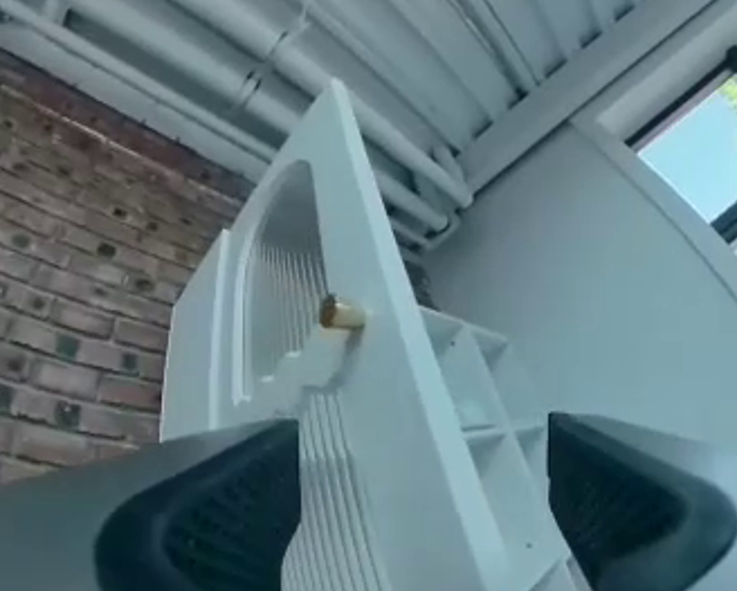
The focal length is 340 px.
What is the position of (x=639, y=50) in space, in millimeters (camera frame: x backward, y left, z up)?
(-1062, -1289, 1190)

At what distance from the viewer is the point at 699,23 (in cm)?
85.4

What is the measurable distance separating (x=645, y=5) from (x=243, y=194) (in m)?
2.206

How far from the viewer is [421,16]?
1176mm

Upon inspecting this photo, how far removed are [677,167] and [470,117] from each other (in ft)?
3.764

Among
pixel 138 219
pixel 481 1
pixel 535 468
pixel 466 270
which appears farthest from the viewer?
pixel 466 270

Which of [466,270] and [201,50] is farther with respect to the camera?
[466,270]

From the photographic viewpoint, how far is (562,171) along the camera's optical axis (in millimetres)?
1397

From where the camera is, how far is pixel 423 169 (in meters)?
1.324

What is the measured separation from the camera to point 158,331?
742 millimetres

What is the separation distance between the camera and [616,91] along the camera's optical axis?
1200 millimetres

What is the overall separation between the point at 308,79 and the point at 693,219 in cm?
150.4

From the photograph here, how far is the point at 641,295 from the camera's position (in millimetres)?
1033

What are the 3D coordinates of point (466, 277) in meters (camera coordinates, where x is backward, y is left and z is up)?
(-1.698, -0.503, 0.089)

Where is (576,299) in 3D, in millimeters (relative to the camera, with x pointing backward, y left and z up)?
(-1232, -848, -36)

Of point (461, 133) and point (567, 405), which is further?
point (461, 133)

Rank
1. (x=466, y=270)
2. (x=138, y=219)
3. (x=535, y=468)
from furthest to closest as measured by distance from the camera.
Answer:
(x=466, y=270), (x=535, y=468), (x=138, y=219)

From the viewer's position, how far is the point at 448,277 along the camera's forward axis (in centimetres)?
178.5

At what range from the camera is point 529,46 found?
130.2cm

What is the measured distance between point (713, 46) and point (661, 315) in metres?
1.541

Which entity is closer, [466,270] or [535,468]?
[535,468]

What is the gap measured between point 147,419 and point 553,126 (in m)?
1.956

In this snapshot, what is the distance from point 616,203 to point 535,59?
89.8cm
